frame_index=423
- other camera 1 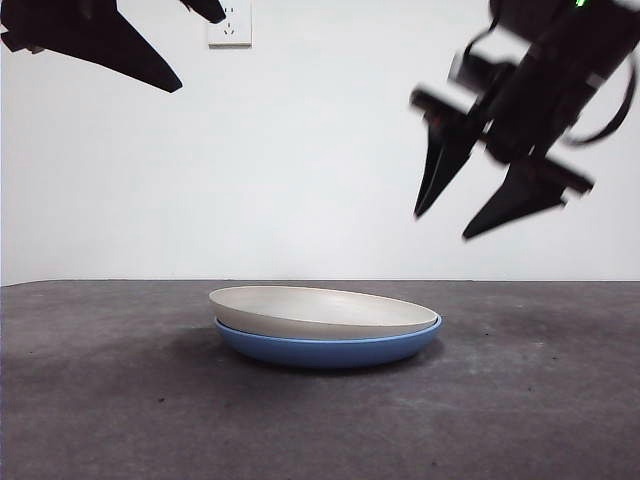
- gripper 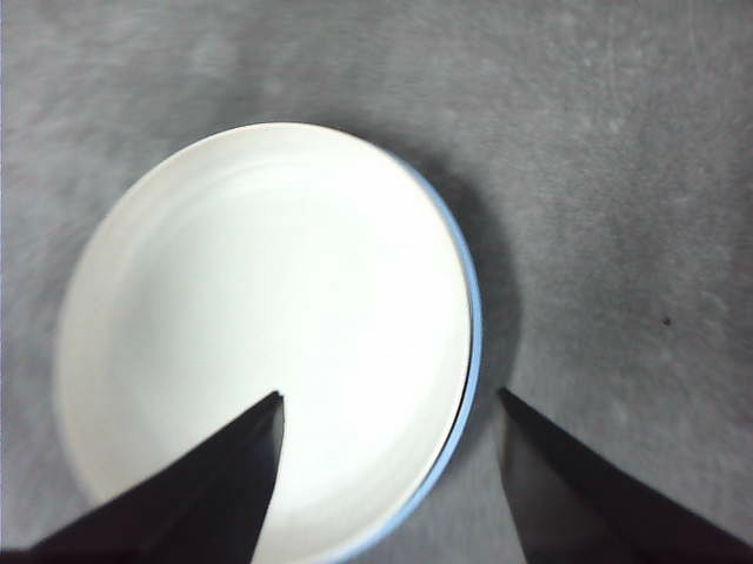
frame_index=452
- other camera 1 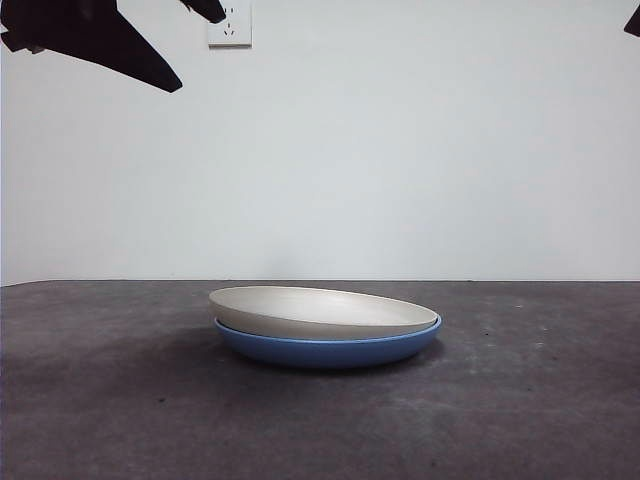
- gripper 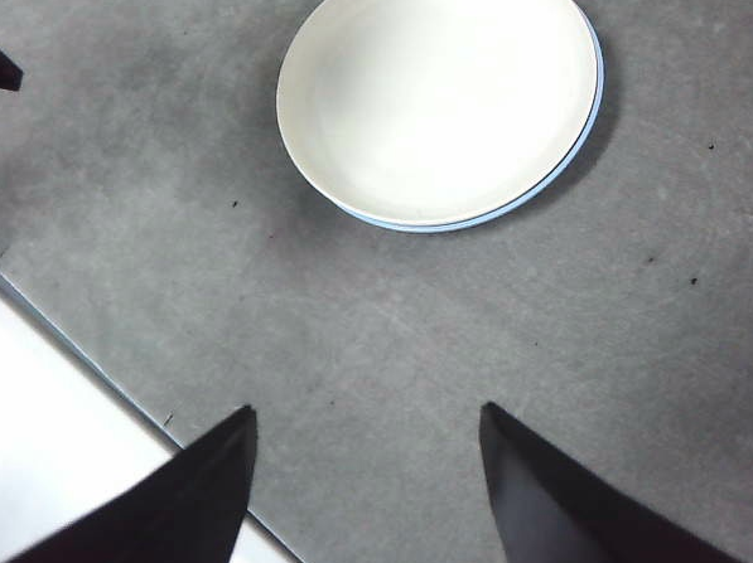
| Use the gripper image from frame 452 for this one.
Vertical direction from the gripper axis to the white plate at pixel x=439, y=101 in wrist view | up |
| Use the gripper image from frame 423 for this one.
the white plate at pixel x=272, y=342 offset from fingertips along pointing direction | 126 mm |
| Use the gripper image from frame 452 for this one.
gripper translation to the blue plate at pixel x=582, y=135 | right 125 mm, up 35 mm and forward 234 mm |
